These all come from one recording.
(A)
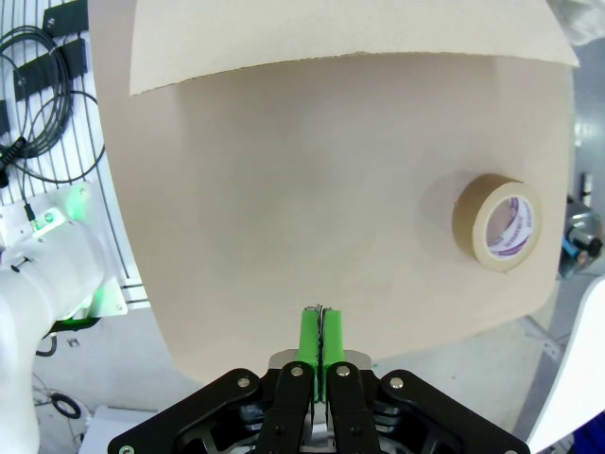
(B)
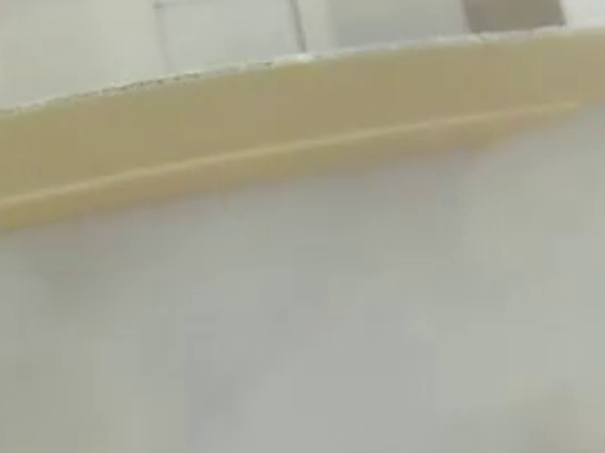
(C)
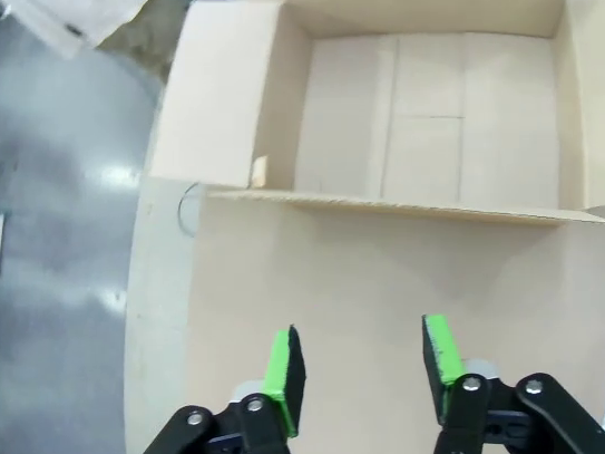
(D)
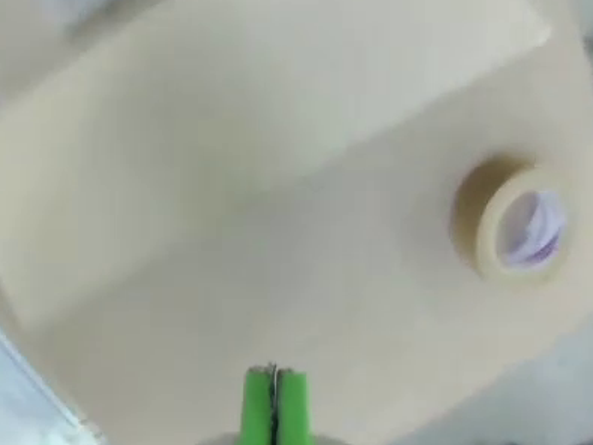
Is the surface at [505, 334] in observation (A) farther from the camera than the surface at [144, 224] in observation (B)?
Yes

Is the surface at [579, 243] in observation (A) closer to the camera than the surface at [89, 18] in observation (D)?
No

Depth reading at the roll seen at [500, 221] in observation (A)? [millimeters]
406 millimetres

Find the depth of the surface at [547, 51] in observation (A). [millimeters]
186 millimetres

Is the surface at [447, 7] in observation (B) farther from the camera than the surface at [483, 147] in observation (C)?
Yes

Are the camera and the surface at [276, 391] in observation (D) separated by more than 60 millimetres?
Yes

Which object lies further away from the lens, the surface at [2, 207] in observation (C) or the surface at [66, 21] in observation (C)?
The surface at [2, 207] in observation (C)

